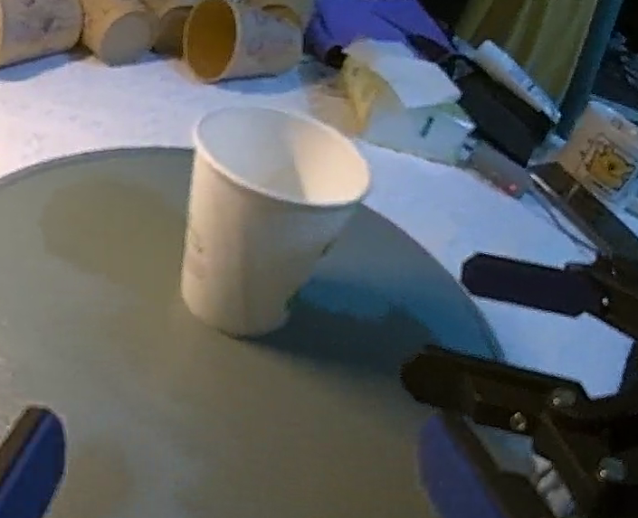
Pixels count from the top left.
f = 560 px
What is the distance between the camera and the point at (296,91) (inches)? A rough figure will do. It's 19 in away.
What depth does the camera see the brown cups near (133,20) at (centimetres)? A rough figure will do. Its depth is about 40 cm.
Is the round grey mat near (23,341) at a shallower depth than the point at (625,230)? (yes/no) Yes
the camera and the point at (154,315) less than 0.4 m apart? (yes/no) Yes
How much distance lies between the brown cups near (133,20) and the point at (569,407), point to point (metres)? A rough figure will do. Roughly 0.41 m in a straight line.
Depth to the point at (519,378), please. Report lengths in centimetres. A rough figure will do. Around 16 cm.
